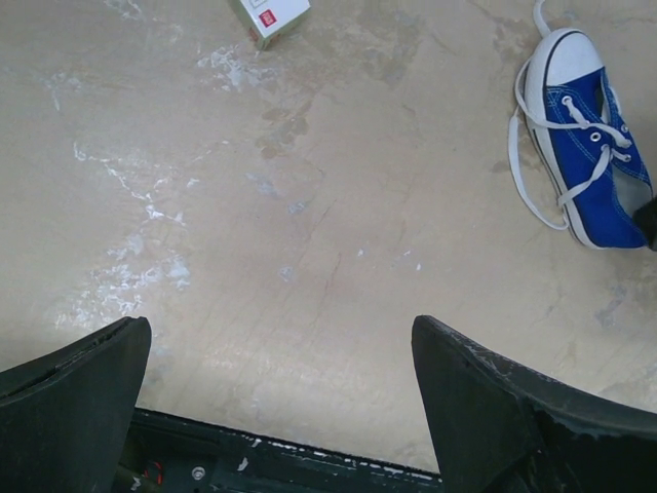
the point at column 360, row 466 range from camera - 20.1 inches
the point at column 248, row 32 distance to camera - 16.9 inches
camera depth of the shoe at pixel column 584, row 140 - 19.5 inches
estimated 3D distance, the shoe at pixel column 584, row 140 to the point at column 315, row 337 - 14.3 inches
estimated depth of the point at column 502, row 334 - 21.4 inches
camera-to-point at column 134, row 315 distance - 17.0 inches
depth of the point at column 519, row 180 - 20.7 inches
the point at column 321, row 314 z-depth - 19.0 inches
